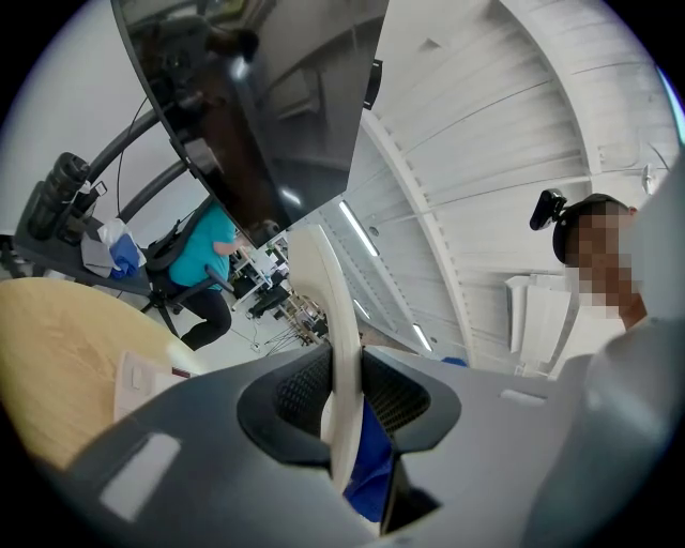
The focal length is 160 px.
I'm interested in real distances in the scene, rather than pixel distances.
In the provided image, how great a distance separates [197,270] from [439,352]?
5.341 m

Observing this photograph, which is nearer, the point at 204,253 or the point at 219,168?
the point at 219,168

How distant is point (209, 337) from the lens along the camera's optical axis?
859 millimetres

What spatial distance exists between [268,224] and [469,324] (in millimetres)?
3525

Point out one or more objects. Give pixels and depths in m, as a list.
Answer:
- handset (337, 343): 0.095 m

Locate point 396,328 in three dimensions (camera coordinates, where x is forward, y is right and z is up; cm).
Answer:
(511.7, 174.6, -206.1)

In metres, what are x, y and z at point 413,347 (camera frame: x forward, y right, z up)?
(4.393, 2.091, -2.443)

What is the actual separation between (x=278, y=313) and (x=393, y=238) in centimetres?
348.6

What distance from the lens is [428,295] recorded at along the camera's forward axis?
3.086 m

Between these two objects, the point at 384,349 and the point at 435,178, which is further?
the point at 435,178

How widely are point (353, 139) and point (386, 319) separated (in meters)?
5.054

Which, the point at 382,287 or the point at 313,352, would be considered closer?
the point at 313,352

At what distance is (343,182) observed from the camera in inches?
37.53

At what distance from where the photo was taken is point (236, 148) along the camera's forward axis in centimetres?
36.4

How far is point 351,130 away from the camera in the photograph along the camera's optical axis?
0.615 meters

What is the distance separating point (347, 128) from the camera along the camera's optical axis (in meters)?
0.594

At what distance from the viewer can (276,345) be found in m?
2.719

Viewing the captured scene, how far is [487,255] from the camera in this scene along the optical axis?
1.621 m
